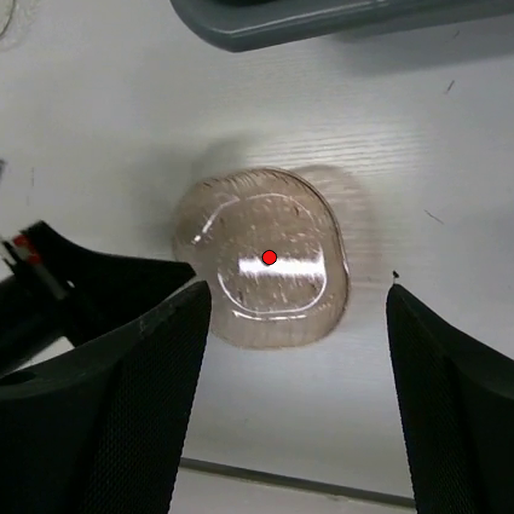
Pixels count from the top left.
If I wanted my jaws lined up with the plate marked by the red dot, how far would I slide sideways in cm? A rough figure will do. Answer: Left: 3 centimeters
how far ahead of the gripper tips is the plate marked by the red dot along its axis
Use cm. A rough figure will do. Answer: 14 centimeters
